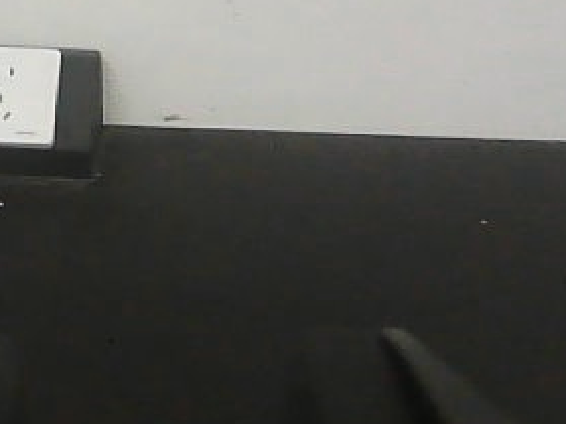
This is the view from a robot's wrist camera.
Operator: Camera distance of the spot at [433, 128]?
Robot: Somewhere near 0.851 metres.
Operator: Find which of the spot at [345, 364] and the spot at [477, 258] lies farther from the camera.
Robot: The spot at [477, 258].
Operator: From the camera, how far is the spot at [43, 100]?
Robot: Maybe 0.749 metres.
